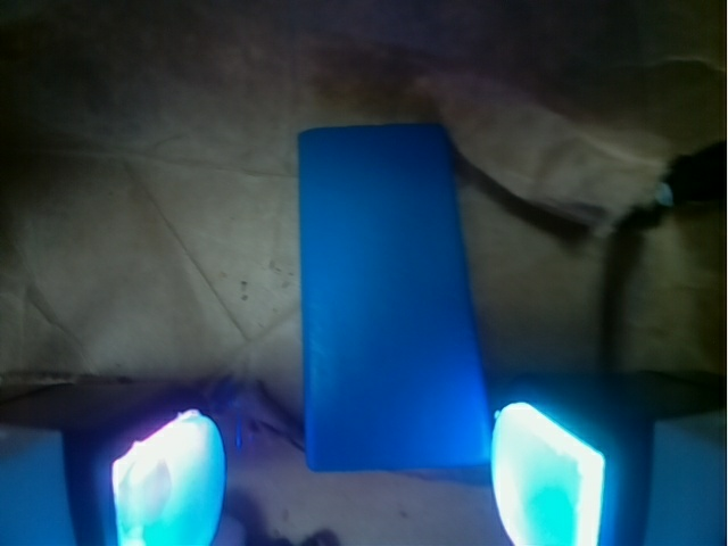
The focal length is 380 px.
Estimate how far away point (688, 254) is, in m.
0.063
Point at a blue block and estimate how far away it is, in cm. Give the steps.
Location: (387, 296)
Edges: (389, 125), (399, 469)
Size in the image = sqrt((399 - 389)^2 + (469 - 125)^2) = 344 px
Real size: about 6.1 cm
Depth = focal length * real size / size in the image = 380 * 6.1 / 344 = 6.7 cm
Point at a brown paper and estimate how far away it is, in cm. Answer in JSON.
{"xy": [135, 261], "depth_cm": 7.9}
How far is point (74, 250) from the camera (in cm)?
7.7
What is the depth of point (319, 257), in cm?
6.7
